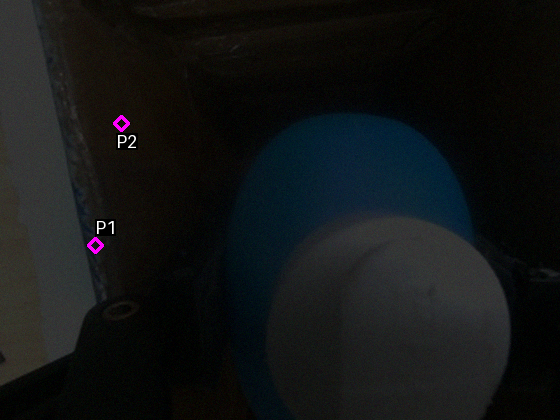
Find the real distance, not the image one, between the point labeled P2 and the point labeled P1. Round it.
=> 3 centimetres.
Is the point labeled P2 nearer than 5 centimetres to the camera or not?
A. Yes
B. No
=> B
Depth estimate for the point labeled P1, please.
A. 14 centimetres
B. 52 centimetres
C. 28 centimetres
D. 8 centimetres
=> D
